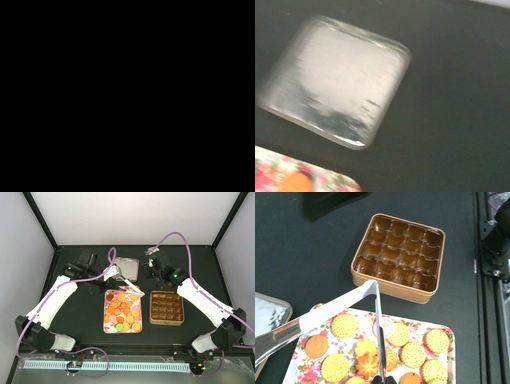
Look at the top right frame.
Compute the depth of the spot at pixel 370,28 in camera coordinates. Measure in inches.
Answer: 18.0 in
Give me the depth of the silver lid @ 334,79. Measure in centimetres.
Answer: 40.9 cm
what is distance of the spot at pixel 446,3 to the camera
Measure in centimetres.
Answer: 48.0 cm
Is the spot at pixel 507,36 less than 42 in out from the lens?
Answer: yes
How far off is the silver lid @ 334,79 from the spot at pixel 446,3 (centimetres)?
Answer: 24.6 cm
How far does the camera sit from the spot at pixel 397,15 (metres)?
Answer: 0.470 m
